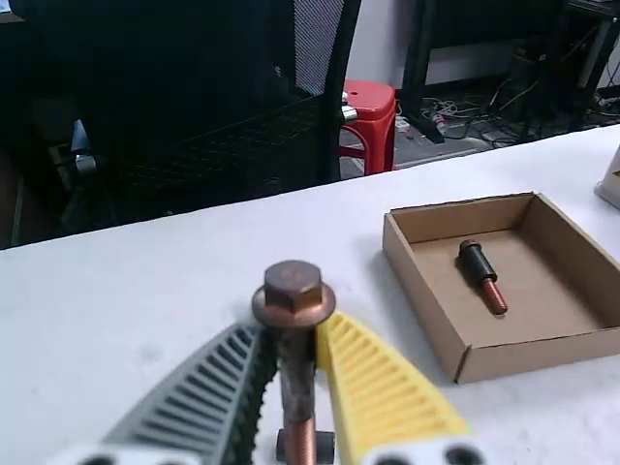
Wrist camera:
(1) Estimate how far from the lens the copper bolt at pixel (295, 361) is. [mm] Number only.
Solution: 117
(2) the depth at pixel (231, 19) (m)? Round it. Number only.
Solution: 0.66
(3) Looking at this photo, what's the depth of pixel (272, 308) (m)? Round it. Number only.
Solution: 0.11
